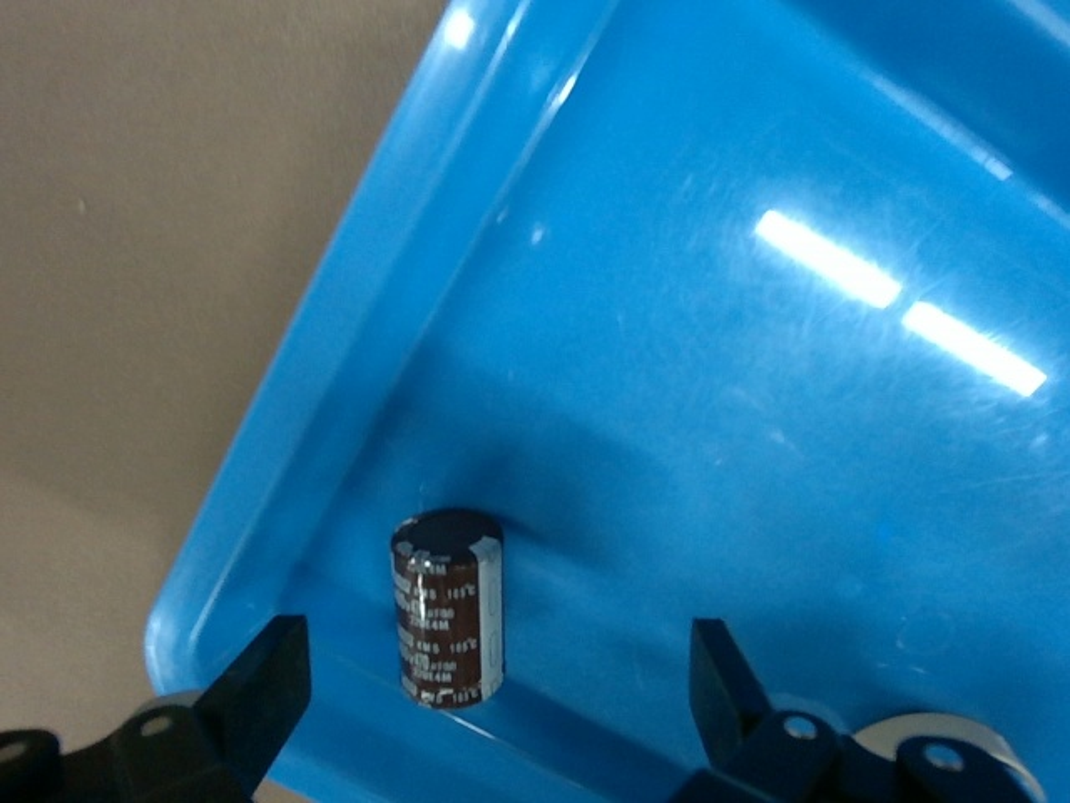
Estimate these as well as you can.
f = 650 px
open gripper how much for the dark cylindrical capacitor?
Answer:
2.7 centimeters
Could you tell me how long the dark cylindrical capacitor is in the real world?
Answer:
5.1 centimeters
